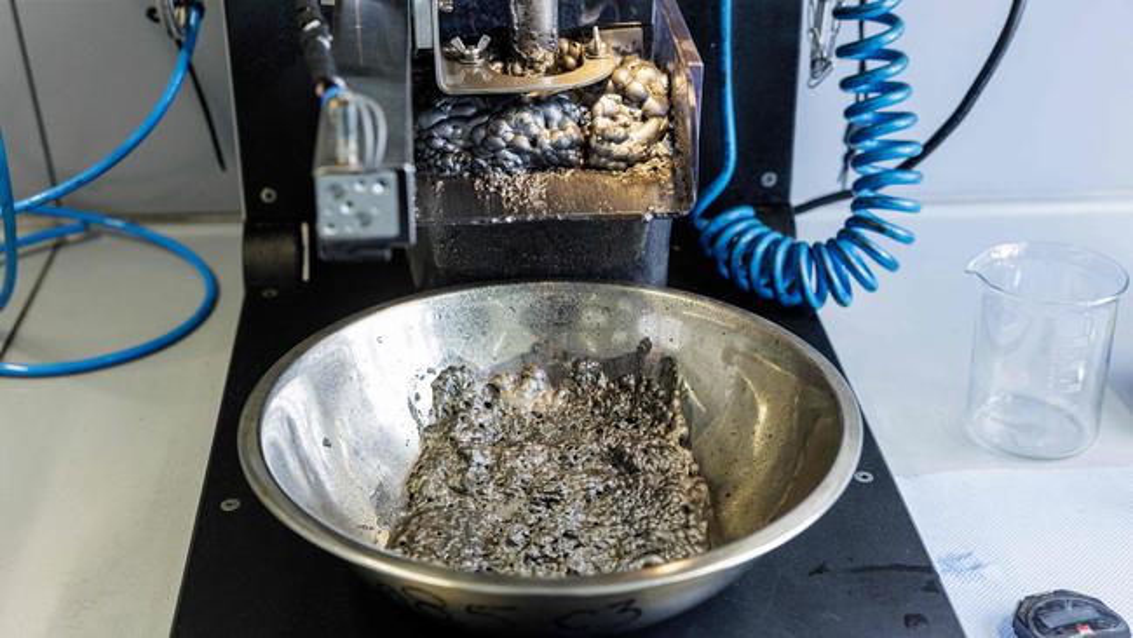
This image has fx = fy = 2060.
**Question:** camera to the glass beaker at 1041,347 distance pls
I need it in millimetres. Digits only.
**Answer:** 1290

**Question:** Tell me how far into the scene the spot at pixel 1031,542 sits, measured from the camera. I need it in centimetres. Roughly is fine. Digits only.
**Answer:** 117

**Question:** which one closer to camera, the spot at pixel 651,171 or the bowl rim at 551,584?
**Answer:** bowl rim at 551,584

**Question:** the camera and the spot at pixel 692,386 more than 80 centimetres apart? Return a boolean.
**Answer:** True

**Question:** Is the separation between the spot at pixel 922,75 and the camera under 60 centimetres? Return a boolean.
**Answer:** False

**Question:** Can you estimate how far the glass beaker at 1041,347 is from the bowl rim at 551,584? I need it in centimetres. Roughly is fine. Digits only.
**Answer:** 45

